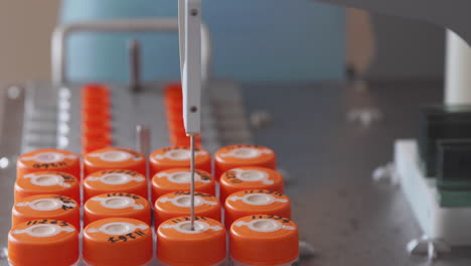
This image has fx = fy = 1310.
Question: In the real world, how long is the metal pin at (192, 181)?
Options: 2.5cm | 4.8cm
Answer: 4.8cm

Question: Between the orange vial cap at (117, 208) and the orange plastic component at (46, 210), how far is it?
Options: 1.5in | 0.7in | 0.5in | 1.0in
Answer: 1.5in

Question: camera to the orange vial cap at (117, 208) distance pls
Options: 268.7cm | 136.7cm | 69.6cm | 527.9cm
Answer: 69.6cm

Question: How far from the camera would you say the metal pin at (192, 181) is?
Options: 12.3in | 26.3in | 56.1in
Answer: 26.3in

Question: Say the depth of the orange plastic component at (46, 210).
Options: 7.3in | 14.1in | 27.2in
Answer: 27.2in

